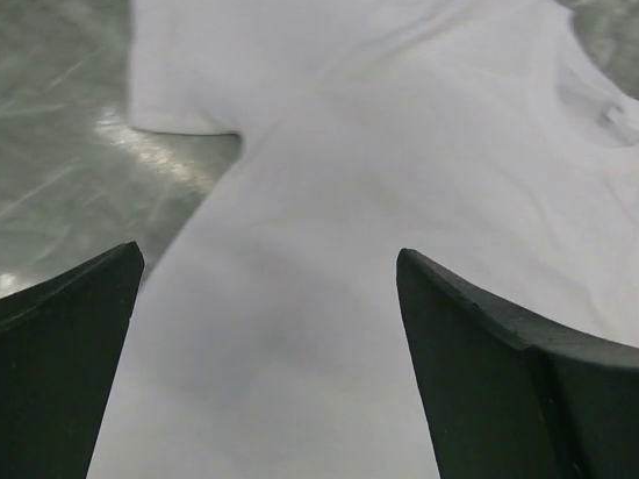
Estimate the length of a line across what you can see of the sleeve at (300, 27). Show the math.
True size ≈ 19.0 cm
Endpoints: (134, 27), (395, 27)
Size in the image = 395 - 134 = 261 px
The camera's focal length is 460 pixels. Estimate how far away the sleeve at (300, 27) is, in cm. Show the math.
Depth = focal length × true size / size in the image = 460 × 19.0 / 261 = 33.5 cm
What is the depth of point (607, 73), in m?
0.394
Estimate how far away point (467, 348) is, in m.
0.091
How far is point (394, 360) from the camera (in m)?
0.345
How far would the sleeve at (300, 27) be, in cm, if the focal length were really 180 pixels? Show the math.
Depth = focal length × true size / size in the image = 180 × 19.0 / 261 = 13.1 cm
